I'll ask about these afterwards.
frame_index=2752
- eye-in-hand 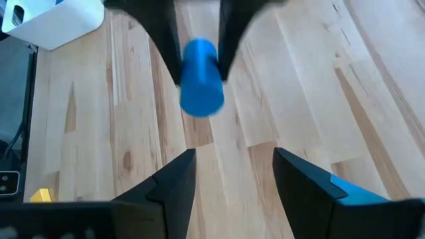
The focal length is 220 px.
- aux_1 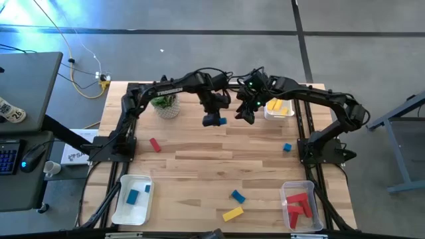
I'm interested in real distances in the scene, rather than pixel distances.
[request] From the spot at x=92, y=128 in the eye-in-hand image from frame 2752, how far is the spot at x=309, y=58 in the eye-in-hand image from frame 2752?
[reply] 38.4 cm
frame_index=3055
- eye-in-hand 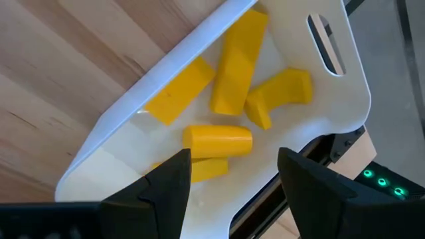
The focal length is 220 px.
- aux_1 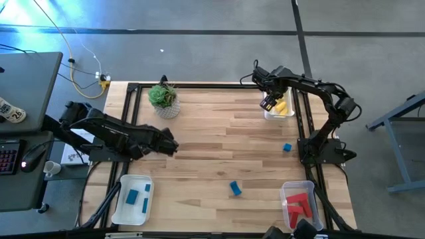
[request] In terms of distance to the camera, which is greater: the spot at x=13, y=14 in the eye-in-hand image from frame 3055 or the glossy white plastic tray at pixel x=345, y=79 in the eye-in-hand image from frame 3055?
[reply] the glossy white plastic tray at pixel x=345, y=79 in the eye-in-hand image from frame 3055
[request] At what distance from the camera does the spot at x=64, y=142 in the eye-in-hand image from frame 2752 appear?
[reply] 41.2 cm
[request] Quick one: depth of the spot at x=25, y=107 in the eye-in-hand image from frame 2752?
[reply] 47.9 cm
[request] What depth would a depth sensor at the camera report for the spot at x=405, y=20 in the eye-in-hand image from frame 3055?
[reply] 155.3 cm
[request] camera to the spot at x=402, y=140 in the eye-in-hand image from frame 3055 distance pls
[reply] 214.8 cm
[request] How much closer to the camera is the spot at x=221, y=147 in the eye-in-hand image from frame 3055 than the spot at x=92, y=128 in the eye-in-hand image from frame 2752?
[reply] 19.9 cm
